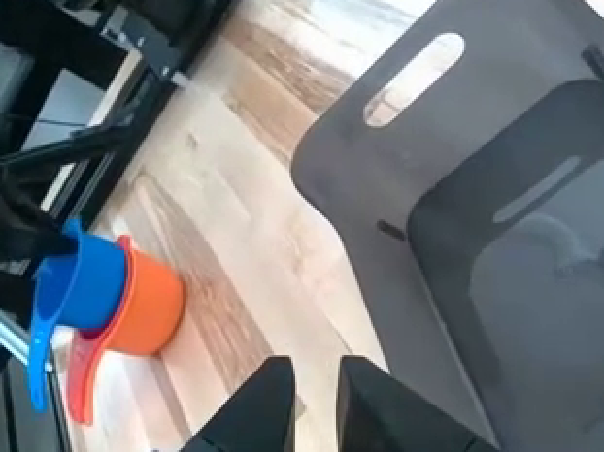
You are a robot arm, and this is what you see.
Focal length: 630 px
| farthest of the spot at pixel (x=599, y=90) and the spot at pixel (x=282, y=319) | the spot at pixel (x=282, y=319) |
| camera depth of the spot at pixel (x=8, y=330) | 64.2 centimetres |
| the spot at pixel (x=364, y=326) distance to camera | 35.5 centimetres |
